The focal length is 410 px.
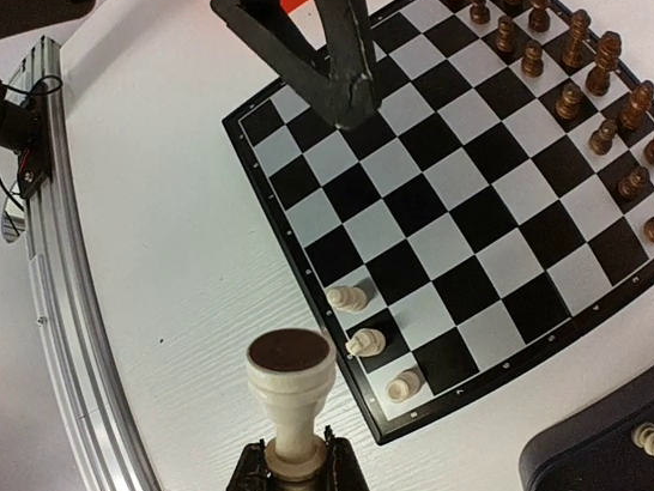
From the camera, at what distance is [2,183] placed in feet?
1.478

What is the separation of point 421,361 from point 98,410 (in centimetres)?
30.6

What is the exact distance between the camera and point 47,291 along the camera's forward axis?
1.286 ft

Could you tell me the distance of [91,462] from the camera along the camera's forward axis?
1.071ft

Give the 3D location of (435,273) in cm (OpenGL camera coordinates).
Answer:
(6.7, -1.7, -24.7)

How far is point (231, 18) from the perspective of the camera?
121mm

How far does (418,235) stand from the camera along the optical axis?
0.837 feet

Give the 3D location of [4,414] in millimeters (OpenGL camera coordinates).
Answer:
(-434, -232, -405)

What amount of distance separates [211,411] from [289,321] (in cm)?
10.1

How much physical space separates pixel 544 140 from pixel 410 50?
11.8 cm

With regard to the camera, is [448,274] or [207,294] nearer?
[448,274]

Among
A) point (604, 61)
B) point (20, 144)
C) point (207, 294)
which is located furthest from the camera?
point (20, 144)

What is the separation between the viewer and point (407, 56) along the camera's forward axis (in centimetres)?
28.0

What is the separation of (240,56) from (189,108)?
2.75 inches

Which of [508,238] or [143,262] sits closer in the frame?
[508,238]

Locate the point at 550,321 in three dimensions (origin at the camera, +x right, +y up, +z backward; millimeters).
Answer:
(132, -44, -217)

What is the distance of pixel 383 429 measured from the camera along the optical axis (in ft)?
0.789

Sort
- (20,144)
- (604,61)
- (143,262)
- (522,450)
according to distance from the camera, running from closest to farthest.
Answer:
(604,61)
(522,450)
(143,262)
(20,144)

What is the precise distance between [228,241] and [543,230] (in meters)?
0.231

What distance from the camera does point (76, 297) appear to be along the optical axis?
371 millimetres

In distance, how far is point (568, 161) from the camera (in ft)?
0.745

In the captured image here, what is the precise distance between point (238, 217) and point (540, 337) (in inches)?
9.30

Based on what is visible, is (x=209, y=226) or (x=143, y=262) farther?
(x=143, y=262)
